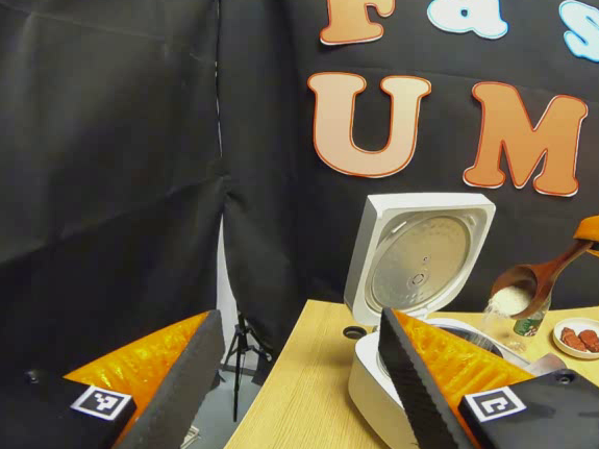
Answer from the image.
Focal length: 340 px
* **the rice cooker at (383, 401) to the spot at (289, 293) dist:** 78.8 centimetres
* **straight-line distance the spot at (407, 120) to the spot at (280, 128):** 37.4 centimetres
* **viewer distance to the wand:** not visible
